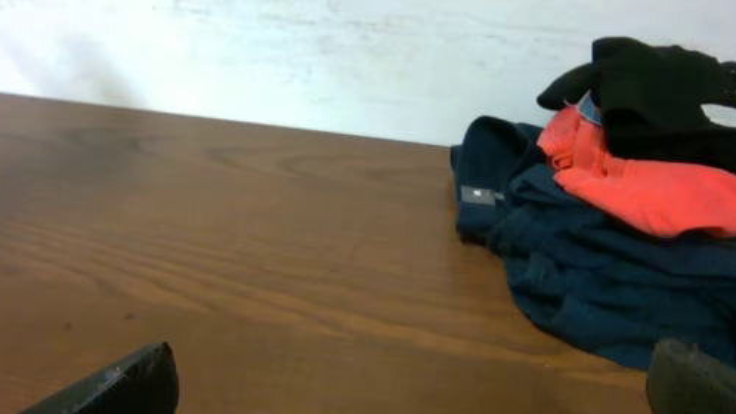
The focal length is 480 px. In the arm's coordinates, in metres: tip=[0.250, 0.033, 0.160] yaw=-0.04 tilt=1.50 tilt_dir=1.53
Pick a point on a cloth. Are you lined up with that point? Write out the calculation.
Cloth: at (670, 198)
Spot straight below the gripper: below the picture
Offset right in the picture ≈ 0.179 m
Offset up in the picture ≈ 0.223 m
Picture right, in the arm's axes = (cos(yaw), sin(yaw)) = (cos(-0.04), sin(-0.04)) = (0.999, -0.040)
Picture up, in the arm's axes = (-sin(yaw), cos(yaw)) = (0.040, 0.999)
Move = offset right · picture right + offset up · picture up = 0.179 · (0.999, -0.040) + 0.223 · (0.040, 0.999) = (0.188, 0.216) m
Target = tip + move = (0.250, 0.033) + (0.188, 0.216) = (0.438, 0.249) m
Distance to move = √(0.188² + 0.216²) = 0.286 m
Lined up (within 0.02 m)? 0.286 ≥ 0.02, so no
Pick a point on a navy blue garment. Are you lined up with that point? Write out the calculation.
Navy blue garment: at (617, 287)
Spot straight below the gripper: below the picture
Offset right in the picture ≈ 0.153 m
Offset up in the picture ≈ 0.208 m
Picture right, in the arm's axes = (cos(yaw), sin(yaw)) = (cos(-0.04), sin(-0.04)) = (0.999, -0.040)
Picture up, in the arm's axes = (-sin(yaw), cos(yaw)) = (0.040, 0.999)
Move = offset right · picture right + offset up · picture up = 0.153 · (0.999, -0.040) + 0.208 · (0.040, 0.999) = (0.161, 0.202) m
Target = tip + move = (0.250, 0.033) + (0.161, 0.202) = (0.411, 0.235) m
Distance to move = √(0.161² + 0.202²) = 0.258 m
Lined up (within 0.02 m)? 0.258 ≥ 0.02, so no
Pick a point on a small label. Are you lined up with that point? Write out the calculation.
Small label: at (726, 117)
Spot straight below the gripper: below the picture
Offset right in the picture ≈ 0.232 m
Offset up in the picture ≈ 0.273 m
Picture right, in the arm's axes = (cos(yaw), sin(yaw)) = (cos(-0.04), sin(-0.04)) = (0.999, -0.040)
Picture up, in the arm's axes = (-sin(yaw), cos(yaw)) = (0.040, 0.999)
Move = offset right · picture right + offset up · picture up = 0.232 · (0.999, -0.040) + 0.273 · (0.040, 0.999) = (0.243, 0.263) m
Target = tip + move = (0.250, 0.033) + (0.243, 0.263) = (0.493, 0.296) m
Distance to move = √(0.243² + 0.263²) = 0.358 m
Lined up (within 0.02 m)? 0.358 ≥ 0.02, so no
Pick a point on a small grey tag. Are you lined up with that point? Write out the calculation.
Small grey tag: at (473, 194)
Spot straight below the gripper: below the picture
Offset right in the picture ≈ 0.060 m
Offset up in the picture ≈ 0.317 m
Picture right, in the arm's axes = (cos(yaw), sin(yaw)) = (cos(-0.04), sin(-0.04)) = (0.999, -0.040)
Picture up, in the arm's axes = (-sin(yaw), cos(yaw)) = (0.040, 0.999)
Move = offset right · picture right + offset up · picture up = 0.060 · (0.999, -0.040) + 0.317 · (0.040, 0.999) = (0.073, 0.314) m
Target = tip + move = (0.250, 0.033) + (0.073, 0.314) = (0.323, 0.347) m
Distance to move = √(0.073² + 0.314²) = 0.322 m
Lined up (within 0.02 m)? 0.322 ≥ 0.02, so no
